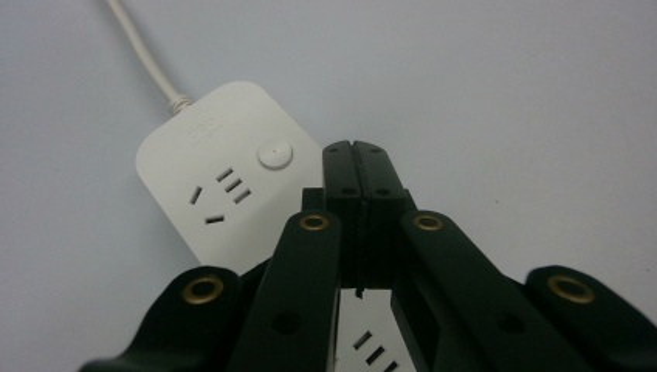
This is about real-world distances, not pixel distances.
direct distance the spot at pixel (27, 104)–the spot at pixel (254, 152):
16 cm.
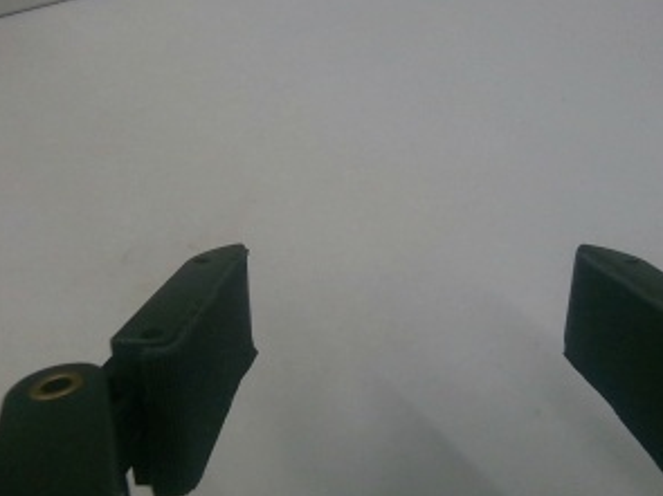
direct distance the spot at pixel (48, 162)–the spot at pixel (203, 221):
8 cm.
